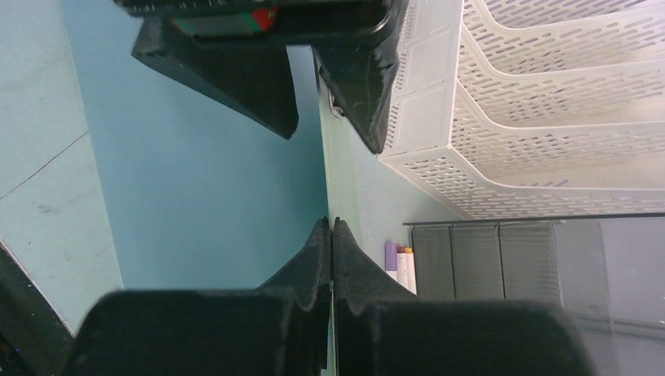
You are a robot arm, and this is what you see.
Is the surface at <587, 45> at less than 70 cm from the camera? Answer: Yes.
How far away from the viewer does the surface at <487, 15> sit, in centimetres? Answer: 45.4
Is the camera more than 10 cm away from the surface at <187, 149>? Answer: Yes.
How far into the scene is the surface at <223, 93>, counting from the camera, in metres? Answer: 0.129
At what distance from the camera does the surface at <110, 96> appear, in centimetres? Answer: 20.8
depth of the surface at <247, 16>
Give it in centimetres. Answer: 8.3
